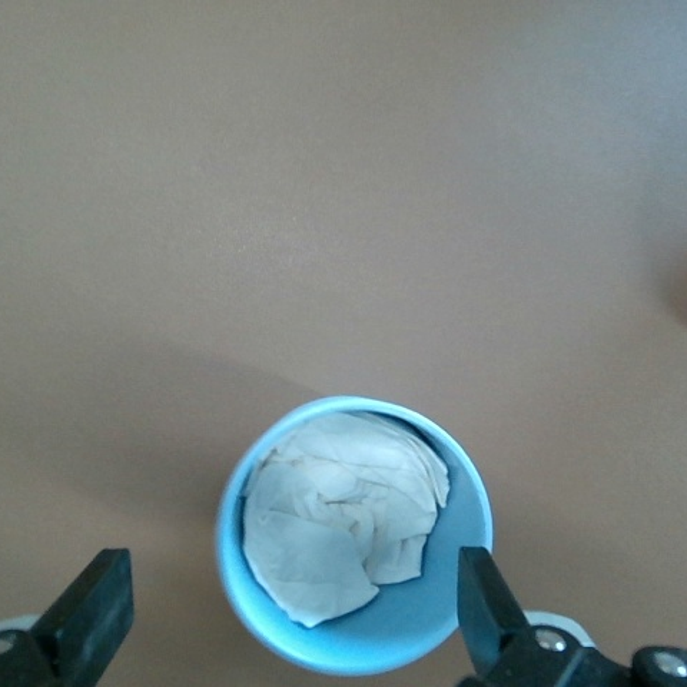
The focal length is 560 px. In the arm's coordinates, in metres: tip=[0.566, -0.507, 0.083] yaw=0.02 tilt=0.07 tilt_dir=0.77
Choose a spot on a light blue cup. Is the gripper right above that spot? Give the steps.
Light blue cup: pixel (410, 616)
Going straight down, the gripper lands at: (296, 528)
Gap right in the picture ≈ 0.036 m
Gap up in the picture ≈ -0.027 m
Picture right, in the arm's axes = (cos(yaw), sin(yaw)) = (cos(0.02), sin(0.02)) = (1.000, 0.020)
Picture up, in the arm's axes = (-sin(yaw), cos(yaw)) = (-0.020, 1.000)
Move = gap right × picture right + gap up × picture up = 0.036 × (1.000, 0.020) + (-0.027) × (-0.020, 1.000) = (0.037, -0.026) m
Goal = tip + move = (0.566, -0.507) + (0.037, -0.026) = (0.603, -0.533) m
Distance to move = √(0.037² + (-0.026)²) = 0.045 m
Lined up (within 0.02 m)? 0.045 ≥ 0.02, so no
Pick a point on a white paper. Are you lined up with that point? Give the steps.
White paper: pixel (347, 494)
Going straight down, the gripper lands at: (296, 528)
Gap right in the picture ≈ 0.018 m
Gap up in the picture ≈ 0.010 m
Picture right, in the arm's axes = (cos(yaw), sin(yaw)) = (cos(0.02), sin(0.02)) = (1.000, 0.020)
Picture up, in the arm's axes = (-sin(yaw), cos(yaw)) = (-0.020, 1.000)
Move = gap right × picture right + gap up × picture up = 0.018 × (1.000, 0.020) + 0.010 × (-0.020, 1.000) = (0.018, 0.010) m
Goal = tip + move = (0.566, -0.507) + (0.018, 0.010) = (0.584, -0.497) m
Distance to move = √(0.018² + 0.010²) = 0.021 m
Lined up (within 0.02 m)? 0.021 ≥ 0.02, so no
